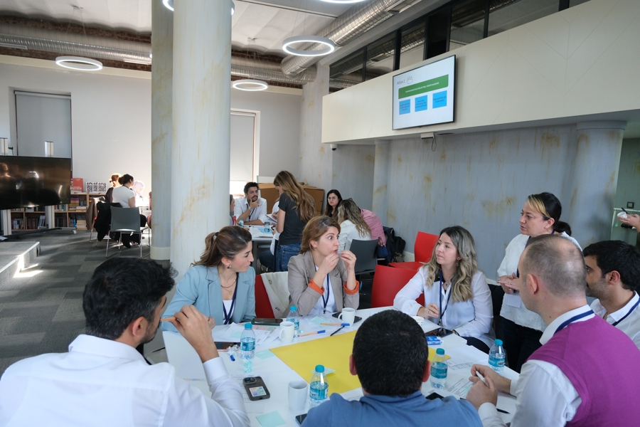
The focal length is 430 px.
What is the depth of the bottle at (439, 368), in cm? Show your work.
Edges: (441, 348), (437, 388)
Actual size parallel to the image plane ≈ 15.6 cm
Size in pixels = √((441 - 437)² + (388 - 348)²) = 40 px
Depth = focal length · actual size / size in pixels = 430 · 15.6 / 40 = 167.7 cm
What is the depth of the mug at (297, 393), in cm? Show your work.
Edges: (298, 379), (297, 412)
Actual size parallel to the image plane ≈ 11.7 cm
Size in pixels = √((298 - 297)² + (412 - 379)²) = 33 px
Depth = focal length · actual size / size in pixels = 430 · 11.7 / 33 = 152.5 cm
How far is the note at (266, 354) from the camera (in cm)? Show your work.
Edges: (256, 356), (271, 351)
Actual size parallel to the image plane ≈ 7.3 cm
Size in pixels = √((271 - 256)² + (356 - 351)²) = 16 px
Depth = focal length · actual size / size in pixels = 430 · 7.3 / 16 = 196.2 cm
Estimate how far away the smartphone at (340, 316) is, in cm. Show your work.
Edges: (332, 314), (361, 320)
Actual size parallel to the image plane ≈ 17.3 cm
Size in pixels = √((361 - 332)² + (320 - 314)²) = 30 px
Depth = focal length · actual size / size in pixels = 430 · 17.3 / 30 = 248.0 cm
